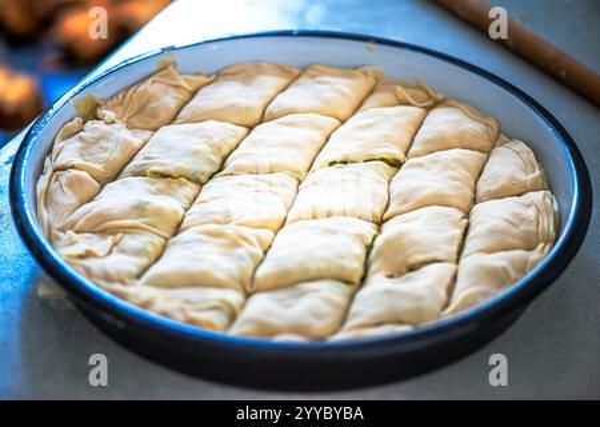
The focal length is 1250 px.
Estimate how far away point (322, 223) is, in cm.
80.0
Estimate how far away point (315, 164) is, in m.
0.88
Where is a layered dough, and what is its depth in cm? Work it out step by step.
Position in the image: (294, 203)
Endpoints: (38, 187), (558, 219)
Size in the image = √((558 − 38)² + (219 − 187)²) = 521 px
Real size ≈ 34.5 cm
Depth = focal length × real size / size in the image = 1250 × 34.5 / 521 = 82.8 cm
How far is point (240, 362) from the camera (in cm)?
69.8
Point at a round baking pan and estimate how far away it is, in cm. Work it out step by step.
Position in the image: (318, 355)
Endpoints: (26, 243), (590, 195)
Size in the image = √((590 − 26)² + (243 − 195)²) = 566 px
Real size ≈ 33.4 cm
Depth = focal length × real size / size in the image = 1250 × 33.4 / 566 = 73.8 cm
